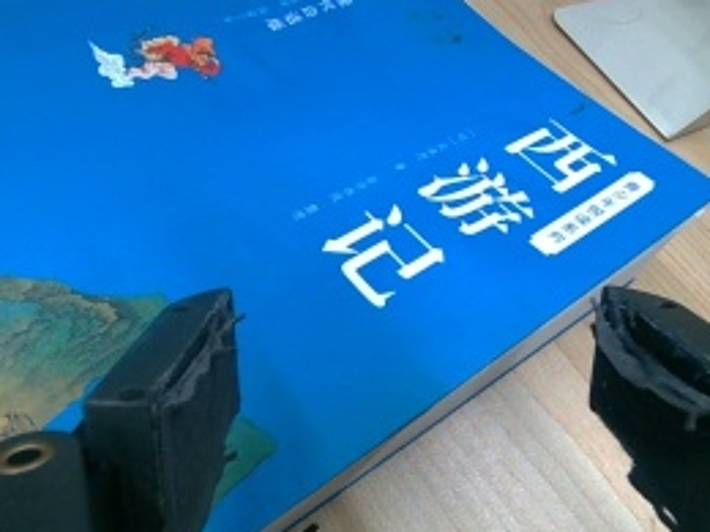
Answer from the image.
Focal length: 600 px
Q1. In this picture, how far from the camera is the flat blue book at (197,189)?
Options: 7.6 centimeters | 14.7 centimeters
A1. 14.7 centimeters

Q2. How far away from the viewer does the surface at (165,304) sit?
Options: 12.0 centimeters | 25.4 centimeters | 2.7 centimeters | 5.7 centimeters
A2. 12.0 centimeters

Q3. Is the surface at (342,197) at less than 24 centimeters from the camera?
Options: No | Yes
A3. Yes

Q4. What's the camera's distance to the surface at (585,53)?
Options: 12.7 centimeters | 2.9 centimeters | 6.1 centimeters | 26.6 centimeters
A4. 26.6 centimeters

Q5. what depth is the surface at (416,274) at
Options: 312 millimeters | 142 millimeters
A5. 142 millimeters

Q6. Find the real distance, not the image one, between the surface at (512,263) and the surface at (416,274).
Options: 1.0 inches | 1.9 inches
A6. 1.0 inches

